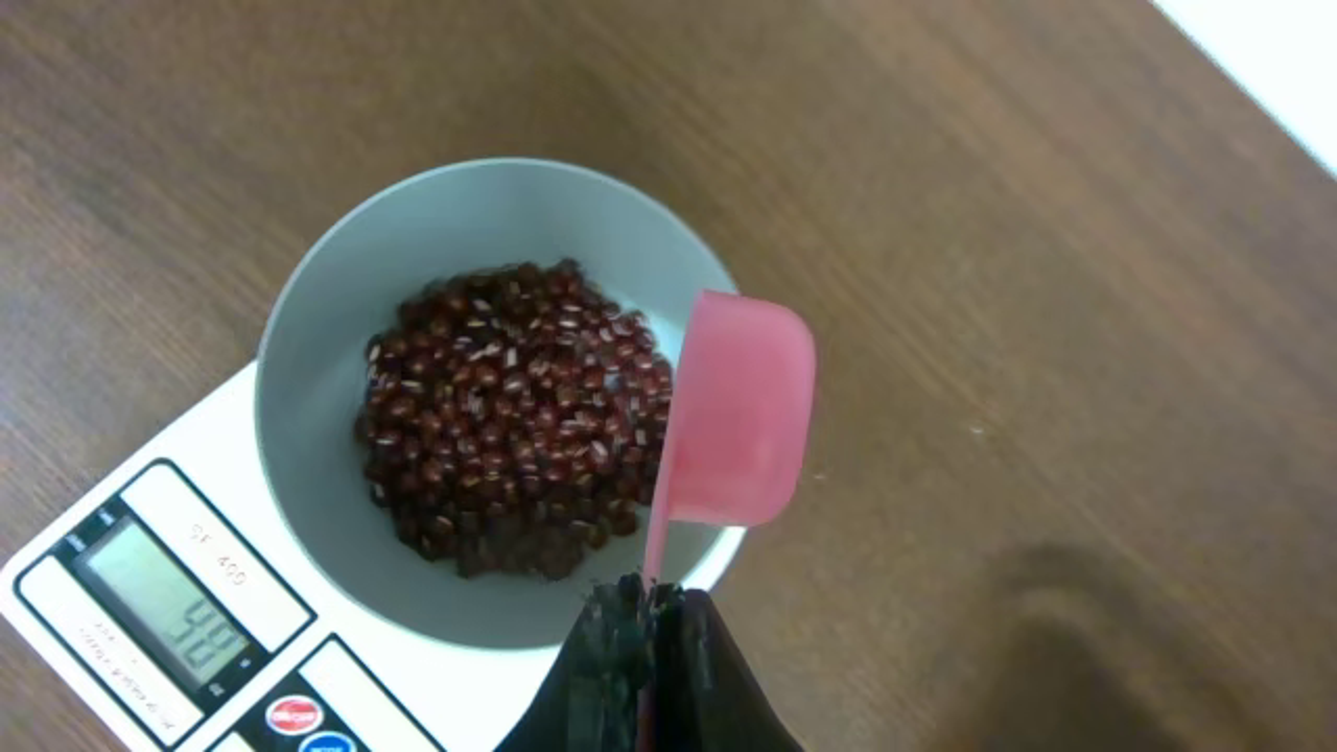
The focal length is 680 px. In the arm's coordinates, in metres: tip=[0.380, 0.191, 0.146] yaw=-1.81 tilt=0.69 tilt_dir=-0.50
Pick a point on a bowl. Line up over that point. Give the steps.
Bowl: at (489, 212)
Going straight down, the gripper lands at: (589, 579)
Offset right in the picture ≈ -0.032 m
Offset up in the picture ≈ 0.098 m
Picture right, in the arm's axes = (cos(yaw), sin(yaw)) = (cos(-1.81), sin(-1.81)) = (-0.237, -0.972)
Picture up, in the arm's axes = (-sin(yaw), cos(yaw)) = (0.972, -0.237)
Move = offset right × picture right + offset up × picture up = -0.032 × (-0.237, -0.972) + 0.098 × (0.972, -0.237) = (0.103, 0.008) m
Target = tip + move = (0.380, 0.191) + (0.103, 0.008) = (0.483, 0.199) m
Distance to move = √(0.103² + 0.008²) = 0.103 m
Already lined up (within 0.02 m)? 0.103 ≥ 0.02, so no
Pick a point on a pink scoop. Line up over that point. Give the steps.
Pink scoop: at (744, 377)
Going straight down, the gripper lands at: (589, 579)
Offset right in the picture ≈ 0.016 m
Offset up in the picture ≈ 0.038 m
Picture right, in the arm's axes = (cos(yaw), sin(yaw)) = (cos(-1.81), sin(-1.81)) = (-0.237, -0.972)
Picture up, in the arm's axes = (-sin(yaw), cos(yaw)) = (0.972, -0.237)
Move = offset right × picture right + offset up × picture up = 0.016 × (-0.237, -0.972) + 0.038 × (0.972, -0.237) = (0.033, -0.025) m
Target = tip + move = (0.380, 0.191) + (0.033, -0.025) = (0.413, 0.166) m
Distance to move = √(0.033² + (-0.025)²) = 0.041 m
Already lined up (within 0.02 m)? 0.041 ≥ 0.02, so no
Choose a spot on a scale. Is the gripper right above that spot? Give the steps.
Scale: at (170, 598)
Going straight down, the gripper lands at: (589, 579)
Offset right in the picture ≈ -0.120 m
Offset up in the picture ≈ -0.007 m
Picture right, in the arm's axes = (cos(yaw), sin(yaw)) = (cos(-1.81), sin(-1.81)) = (-0.237, -0.972)
Picture up, in the arm's axes = (-sin(yaw), cos(yaw)) = (0.972, -0.237)
Move = offset right × picture right + offset up × picture up = -0.120 × (-0.237, -0.972) + (-0.007) × (0.972, -0.237) = (0.022, 0.118) m
Target = tip + move = (0.380, 0.191) + (0.022, 0.118) = (0.402, 0.309) m
Distance to move = √(0.022² + 0.118²) = 0.120 m
Lined up (within 0.02 m)? 0.120 ≥ 0.02, so no
